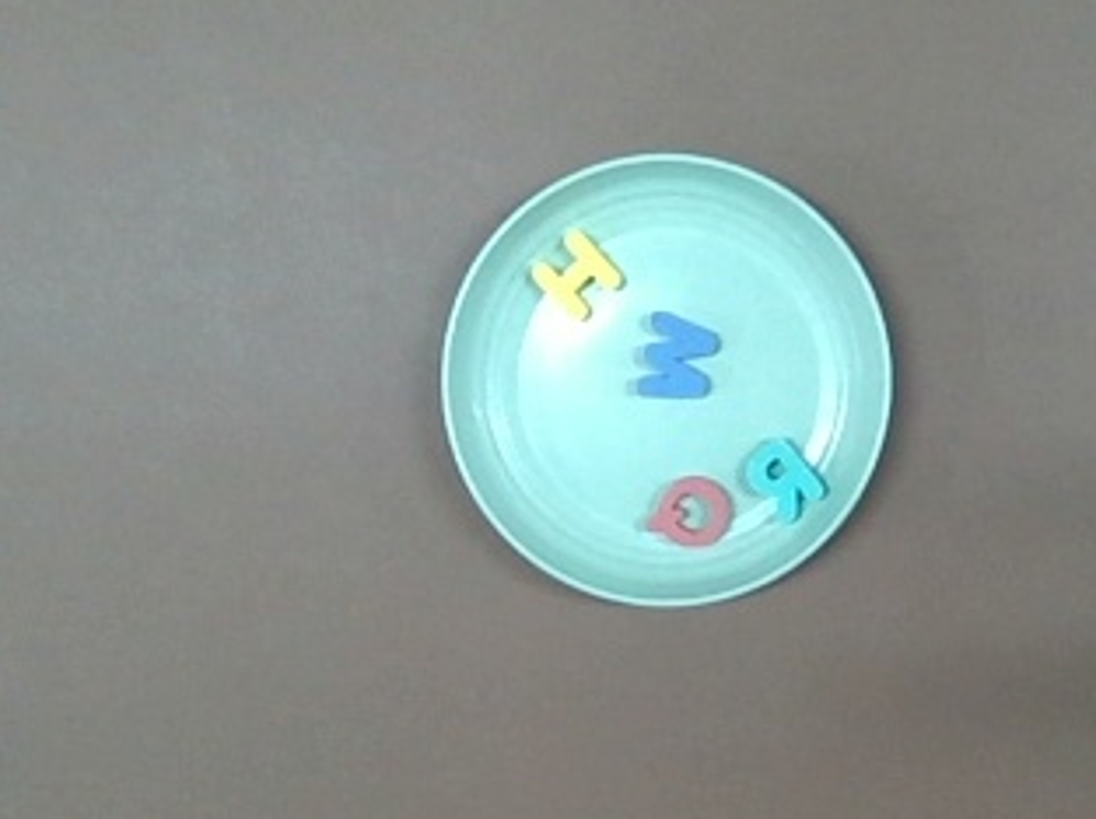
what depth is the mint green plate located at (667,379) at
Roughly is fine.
24 inches
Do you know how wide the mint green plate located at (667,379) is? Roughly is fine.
8 inches
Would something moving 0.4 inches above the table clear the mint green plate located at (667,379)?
no
